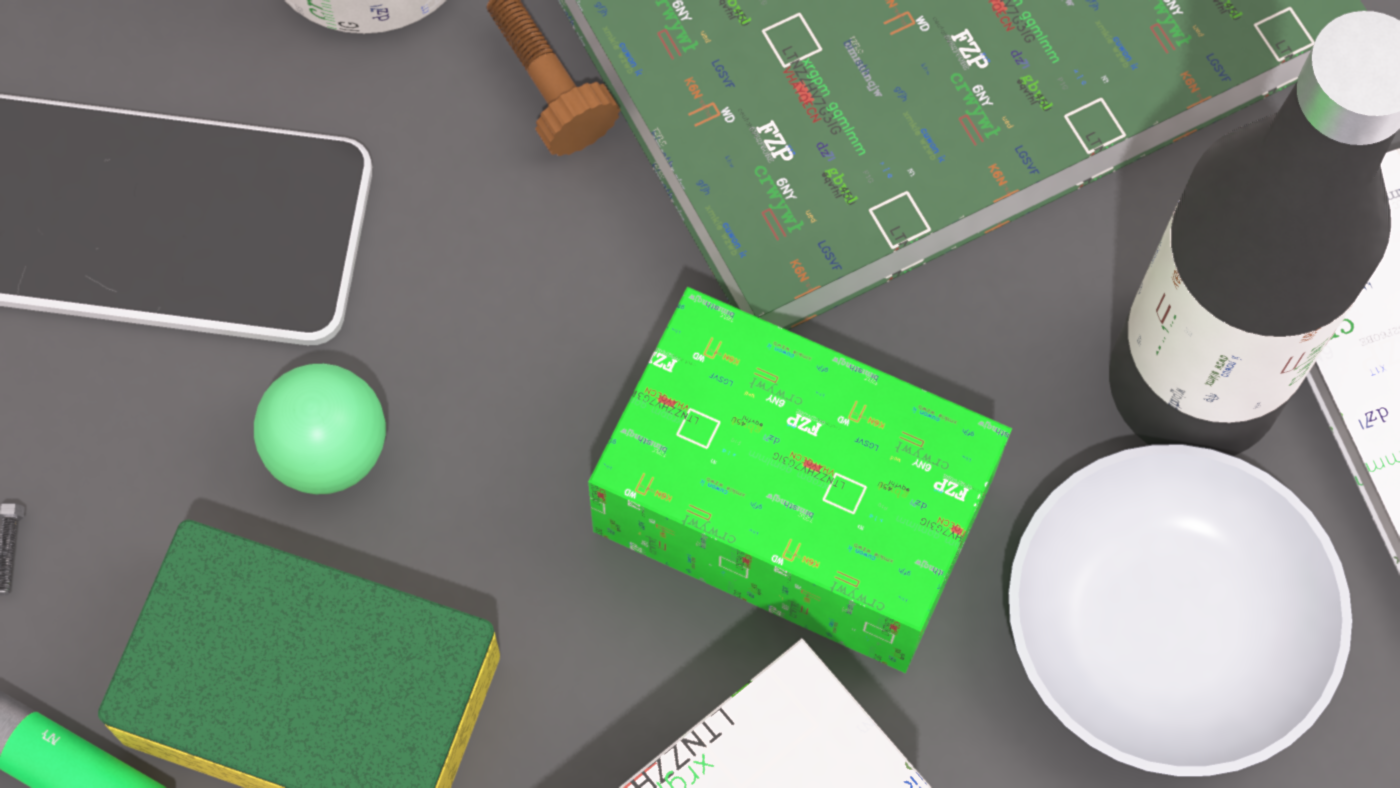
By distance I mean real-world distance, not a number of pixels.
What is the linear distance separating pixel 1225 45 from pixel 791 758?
1.015 feet

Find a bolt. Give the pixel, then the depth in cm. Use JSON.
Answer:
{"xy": [566, 101], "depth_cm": 87.3}

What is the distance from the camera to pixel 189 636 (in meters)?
0.799

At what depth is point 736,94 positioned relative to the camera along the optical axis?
2.875ft

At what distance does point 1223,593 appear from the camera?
84.1cm

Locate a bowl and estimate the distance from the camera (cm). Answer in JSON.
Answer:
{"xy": [1180, 610], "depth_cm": 83.9}

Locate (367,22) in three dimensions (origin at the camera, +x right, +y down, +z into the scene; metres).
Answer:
(-0.117, -0.131, 0.899)

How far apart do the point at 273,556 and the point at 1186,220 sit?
30.2 cm

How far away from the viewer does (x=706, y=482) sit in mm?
798

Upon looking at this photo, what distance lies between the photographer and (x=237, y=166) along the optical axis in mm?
885

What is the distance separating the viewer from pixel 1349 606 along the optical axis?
81.9 centimetres

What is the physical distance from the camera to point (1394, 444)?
847 mm

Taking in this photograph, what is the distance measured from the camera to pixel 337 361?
87.0 cm

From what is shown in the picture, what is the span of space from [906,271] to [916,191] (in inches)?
1.25

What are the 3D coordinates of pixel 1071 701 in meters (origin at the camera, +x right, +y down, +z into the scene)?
(0.119, 0.098, 0.817)

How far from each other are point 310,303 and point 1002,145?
24.2 cm

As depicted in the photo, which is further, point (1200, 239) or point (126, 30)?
point (126, 30)

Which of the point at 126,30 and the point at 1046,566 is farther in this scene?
the point at 126,30

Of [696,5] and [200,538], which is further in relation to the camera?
[696,5]
